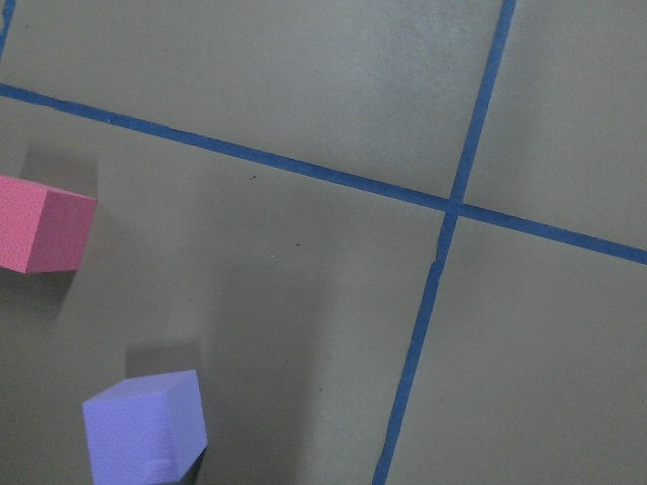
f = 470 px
**From this vantage point, how far off is the spot at pixel x=234, y=362?**
~14.5 inches.

**how far is the spot at pixel x=9, y=181 from the spot at pixel x=266, y=421 in real life**
~10.0 inches.

**How far back from the lens is the spot at pixel x=361, y=364?**
~14.3 inches.

**camera to the spot at pixel x=552, y=341 distance pls**
~13.9 inches.

**Range to the spot at pixel x=266, y=421?**
~14.4 inches.

